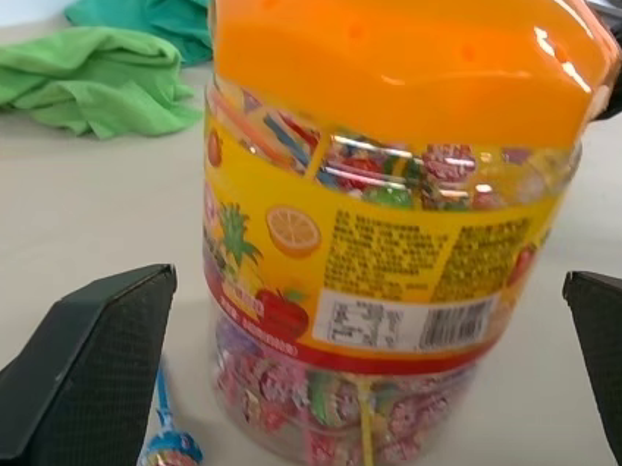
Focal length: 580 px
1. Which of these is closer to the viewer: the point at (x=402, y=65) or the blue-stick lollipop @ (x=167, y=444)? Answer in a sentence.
The nearer to the camera, of the point at (x=402, y=65) and the blue-stick lollipop @ (x=167, y=444), is the point at (x=402, y=65).
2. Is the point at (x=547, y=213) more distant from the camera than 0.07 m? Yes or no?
yes
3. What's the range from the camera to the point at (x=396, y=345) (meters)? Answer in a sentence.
From the lens, the point at (x=396, y=345) is about 0.192 m away.
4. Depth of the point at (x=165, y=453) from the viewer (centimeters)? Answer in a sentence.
The estimated depth of the point at (x=165, y=453) from the camera is 24.1 cm.
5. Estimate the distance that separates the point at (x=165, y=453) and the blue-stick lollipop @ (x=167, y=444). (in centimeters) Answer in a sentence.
As the crow flies, the point at (x=165, y=453) to the blue-stick lollipop @ (x=167, y=444) is 0.4 cm.
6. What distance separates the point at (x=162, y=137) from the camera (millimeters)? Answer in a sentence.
The depth of the point at (x=162, y=137) is 499 mm.
